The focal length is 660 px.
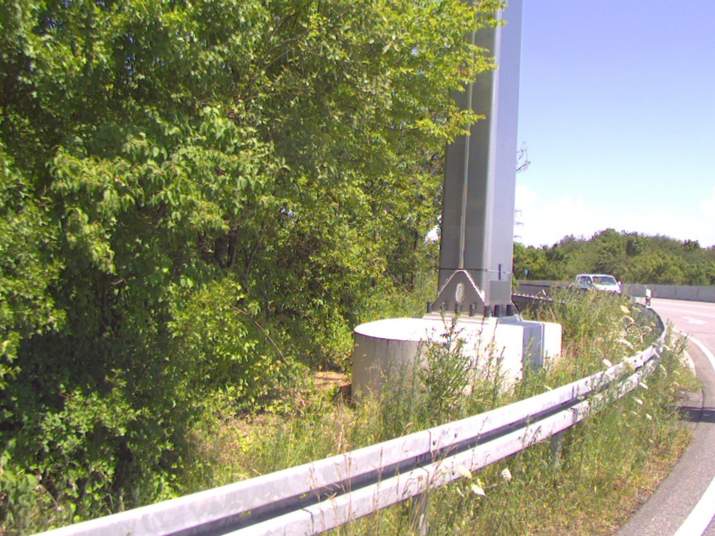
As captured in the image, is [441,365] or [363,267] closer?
[441,365]

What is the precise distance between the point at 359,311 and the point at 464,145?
5.70 meters

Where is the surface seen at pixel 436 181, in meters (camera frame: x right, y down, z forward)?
(0.98, -1.06, 8.63)

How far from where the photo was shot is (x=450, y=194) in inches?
375

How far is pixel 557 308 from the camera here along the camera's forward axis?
13349 millimetres

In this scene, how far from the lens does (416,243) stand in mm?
18313

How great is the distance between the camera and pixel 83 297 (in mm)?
5038

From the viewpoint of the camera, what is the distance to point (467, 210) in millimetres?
9383

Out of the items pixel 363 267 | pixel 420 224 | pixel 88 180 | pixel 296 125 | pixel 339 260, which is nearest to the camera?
pixel 88 180

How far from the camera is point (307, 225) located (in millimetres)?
13530

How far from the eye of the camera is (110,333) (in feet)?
14.3

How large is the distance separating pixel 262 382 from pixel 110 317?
2.66 metres

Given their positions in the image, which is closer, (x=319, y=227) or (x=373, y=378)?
(x=373, y=378)

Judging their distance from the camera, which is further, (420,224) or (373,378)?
(420,224)

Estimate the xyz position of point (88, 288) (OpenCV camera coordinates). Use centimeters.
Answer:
(-208, 15, 488)

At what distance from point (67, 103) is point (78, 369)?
5.97 feet

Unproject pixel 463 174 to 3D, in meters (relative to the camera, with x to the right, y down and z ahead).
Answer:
(1.44, -1.25, 9.43)

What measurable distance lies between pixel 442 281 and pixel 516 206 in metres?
1.76

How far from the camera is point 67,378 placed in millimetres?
4371

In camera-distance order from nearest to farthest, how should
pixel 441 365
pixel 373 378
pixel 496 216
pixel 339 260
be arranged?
pixel 441 365
pixel 373 378
pixel 496 216
pixel 339 260

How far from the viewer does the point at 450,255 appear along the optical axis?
373 inches

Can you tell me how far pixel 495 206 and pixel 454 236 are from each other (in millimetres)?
683

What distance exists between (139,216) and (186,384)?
249 cm
